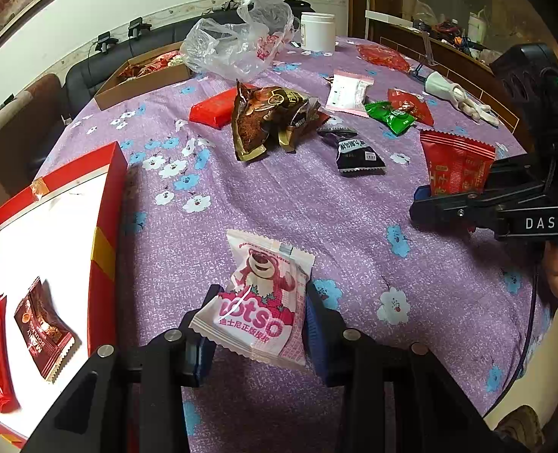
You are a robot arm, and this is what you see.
What's the depth to the red box located at (x=108, y=224) in millimetres? A rough figure will do. Digits only. -> 130
What's the depth to the pink snack packet located at (x=262, y=307) in millimetres? A rough figure will do. Digits only. -> 89
What's the depth to point (x=224, y=304) in millimetres? A rough figure will do. Digits only. -> 87
